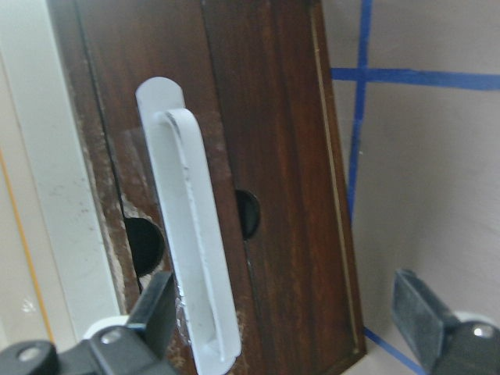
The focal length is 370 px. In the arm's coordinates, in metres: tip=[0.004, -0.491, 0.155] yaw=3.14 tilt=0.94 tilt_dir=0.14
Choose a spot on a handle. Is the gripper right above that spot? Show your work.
Handle: pixel (174, 141)
Going straight down, the gripper lands at: (464, 197)
Error right in the picture ~ -0.098 m
Error up in the picture ~ 0.044 m
Picture right, in the arm's axes = (cos(yaw), sin(yaw)) = (cos(3.14), sin(3.14)) = (-1.000, 0.002)
Picture up, in the arm's axes = (-sin(yaw), cos(yaw)) = (-0.002, -1.000)
Move = error right * picture right + error up * picture up = -0.098 * (-1.000, 0.002) + 0.044 * (-0.002, -1.000) = (0.098, -0.044) m
Target = tip + move = (0.004, -0.491) + (0.098, -0.044) = (0.102, -0.535) m
Distance to move = sqrt(0.098**2 + (-0.044)**2) = 0.107 m
Lined up (within 0.02 m)? 0.107 >= 0.02, so no
